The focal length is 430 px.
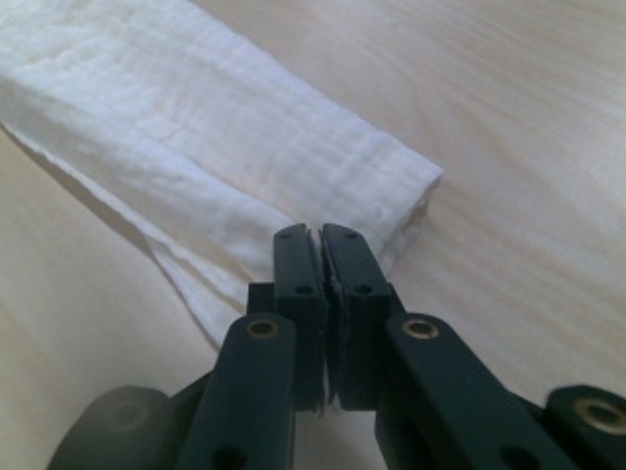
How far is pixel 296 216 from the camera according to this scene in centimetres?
10.9

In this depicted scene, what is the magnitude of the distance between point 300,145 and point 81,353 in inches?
3.16

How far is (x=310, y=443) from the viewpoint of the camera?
3.94 inches

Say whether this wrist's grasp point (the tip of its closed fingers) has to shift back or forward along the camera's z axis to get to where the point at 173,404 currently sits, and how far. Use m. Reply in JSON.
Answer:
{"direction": "back", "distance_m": 0.058}

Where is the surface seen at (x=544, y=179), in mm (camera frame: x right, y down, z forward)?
(74, -18, 143)

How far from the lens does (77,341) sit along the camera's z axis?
0.106 meters

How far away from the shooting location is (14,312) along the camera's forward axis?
0.108 meters

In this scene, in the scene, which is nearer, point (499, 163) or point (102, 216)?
point (102, 216)

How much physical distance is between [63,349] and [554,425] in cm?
10.7

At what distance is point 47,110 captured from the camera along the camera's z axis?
0.413ft

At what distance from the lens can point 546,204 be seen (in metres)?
0.138

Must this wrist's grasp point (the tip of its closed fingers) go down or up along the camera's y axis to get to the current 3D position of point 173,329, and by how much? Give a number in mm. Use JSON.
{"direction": "down", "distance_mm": 19}

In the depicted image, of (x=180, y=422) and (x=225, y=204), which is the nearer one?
(x=180, y=422)

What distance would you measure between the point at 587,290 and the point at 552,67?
0.092m

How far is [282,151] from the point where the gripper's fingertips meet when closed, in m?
0.031

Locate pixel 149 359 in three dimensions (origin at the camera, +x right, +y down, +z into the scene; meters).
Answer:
(-0.042, 0.032, 0.105)

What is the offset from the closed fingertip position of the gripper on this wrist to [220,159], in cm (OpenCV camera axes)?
(-2.6, -2.8, 0.7)

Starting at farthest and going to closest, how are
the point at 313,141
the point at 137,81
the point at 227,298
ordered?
1. the point at 137,81
2. the point at 313,141
3. the point at 227,298

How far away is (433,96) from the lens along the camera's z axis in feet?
0.517

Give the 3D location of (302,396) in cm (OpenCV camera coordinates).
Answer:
(-0.2, 2.9, 7.6)

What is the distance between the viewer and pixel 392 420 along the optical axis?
0.230 ft

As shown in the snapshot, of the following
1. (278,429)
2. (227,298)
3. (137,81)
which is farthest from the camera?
(137,81)

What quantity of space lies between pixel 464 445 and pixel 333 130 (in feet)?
0.300

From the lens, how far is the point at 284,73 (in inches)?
5.48

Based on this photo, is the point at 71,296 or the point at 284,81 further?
the point at 284,81

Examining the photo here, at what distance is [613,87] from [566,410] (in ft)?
0.509

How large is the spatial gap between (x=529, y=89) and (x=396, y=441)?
0.144 meters
